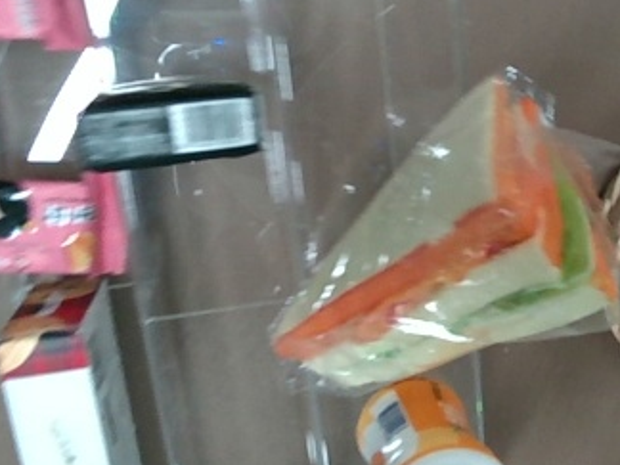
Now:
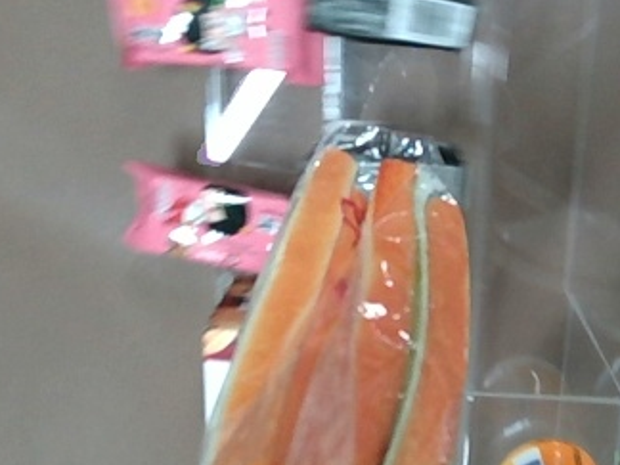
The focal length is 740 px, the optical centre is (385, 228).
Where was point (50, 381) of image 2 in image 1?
out of view
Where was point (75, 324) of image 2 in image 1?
out of view
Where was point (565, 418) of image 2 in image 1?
hidden
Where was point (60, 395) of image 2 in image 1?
out of view
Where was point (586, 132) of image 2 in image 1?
[391, 66]
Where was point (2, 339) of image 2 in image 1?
out of view
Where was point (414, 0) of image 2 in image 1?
out of view
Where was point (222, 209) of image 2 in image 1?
out of view
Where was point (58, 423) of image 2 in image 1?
out of view
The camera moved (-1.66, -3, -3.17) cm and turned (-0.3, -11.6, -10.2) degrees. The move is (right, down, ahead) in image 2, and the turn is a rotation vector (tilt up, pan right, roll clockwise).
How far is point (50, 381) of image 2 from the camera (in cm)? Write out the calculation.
In image 1: out of view, so can't triangulate
Depth by eye ≈ 55.1 cm
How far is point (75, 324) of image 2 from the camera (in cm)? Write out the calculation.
In image 1: out of view, so can't triangulate
Depth by eye ≈ 53.5 cm
